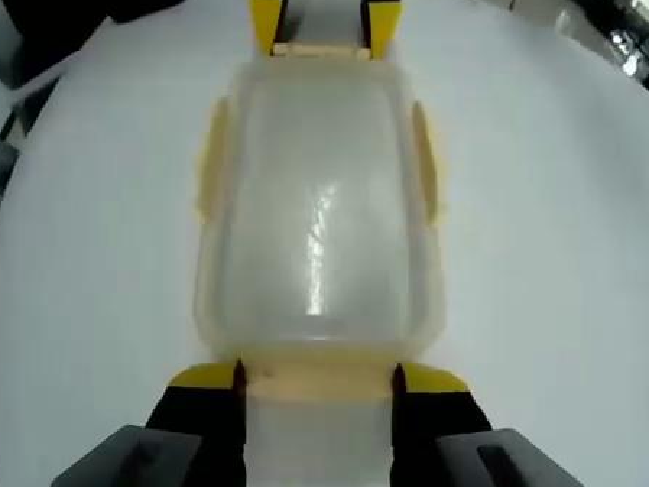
The container at x=317, y=217 is at a depth of 0.140 metres.
The surface at x=471, y=217 lies at a distance from the container at x=317, y=217 of about 0.086 metres.
Relative to the camera, the surface at x=97, y=289 sits at a depth of 0.132 metres.
The surface at x=83, y=130 has a depth from the camera of 0.164 metres.
The distance from the camera to the surface at x=310, y=210 is 0.142 metres.
Of the two, the surface at x=554, y=116 and the surface at x=463, y=260, the farther is the surface at x=554, y=116.
Taking depth into account, the surface at x=554, y=116 and the surface at x=463, y=260 are 0.175 metres apart.
The depth at the surface at x=525, y=409 is 0.123 metres.
